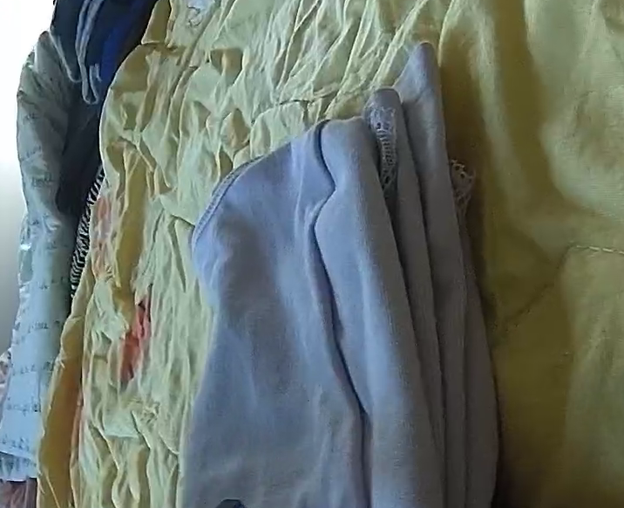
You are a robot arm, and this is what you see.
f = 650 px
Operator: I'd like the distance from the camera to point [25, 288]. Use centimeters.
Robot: Depth: 121.0 cm.
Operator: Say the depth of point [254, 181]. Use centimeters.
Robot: I'd say 21.2 cm.
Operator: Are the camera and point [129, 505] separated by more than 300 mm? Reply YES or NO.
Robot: YES
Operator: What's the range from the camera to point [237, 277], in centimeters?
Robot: The depth is 19.7 cm.
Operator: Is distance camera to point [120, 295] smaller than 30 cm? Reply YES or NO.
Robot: NO
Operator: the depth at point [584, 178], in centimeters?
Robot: The camera is 13.6 cm from point [584, 178].
